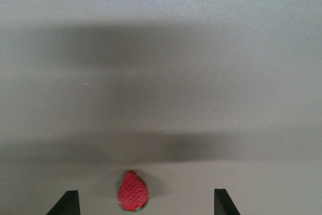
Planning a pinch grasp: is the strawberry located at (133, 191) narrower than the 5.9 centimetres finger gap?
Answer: Yep
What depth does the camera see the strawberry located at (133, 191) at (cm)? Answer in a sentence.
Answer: From the lens, the strawberry located at (133, 191) is about 22.0 centimetres away.
